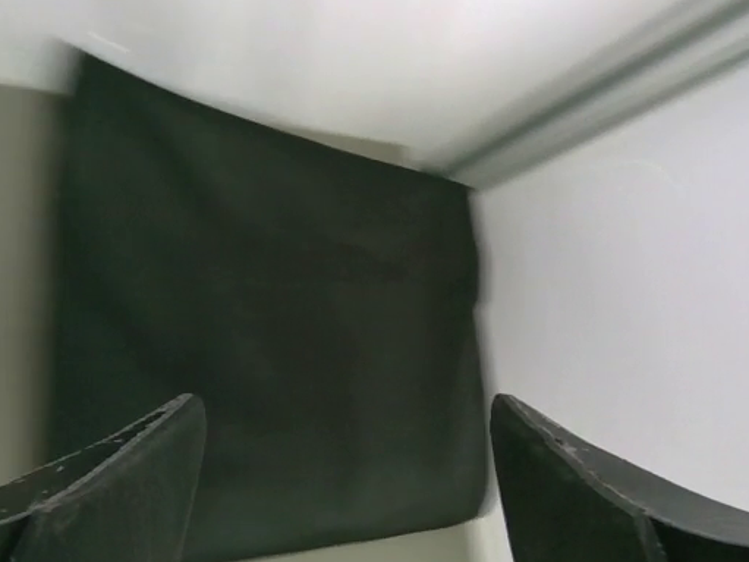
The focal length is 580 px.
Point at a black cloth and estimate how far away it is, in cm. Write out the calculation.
Position in the image: (264, 272)
Opposite edges: (264, 555), (278, 131)
Apparent size = √((278 − 264)² + (555 − 131)²) = 424 px
True size ≈ 20.6 cm
Distance = focal length × true size / apparent size = 580 × 20.6 / 424 = 28.2 cm
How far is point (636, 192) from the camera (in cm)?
30.9
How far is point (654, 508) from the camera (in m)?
0.08
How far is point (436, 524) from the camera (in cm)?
30.8
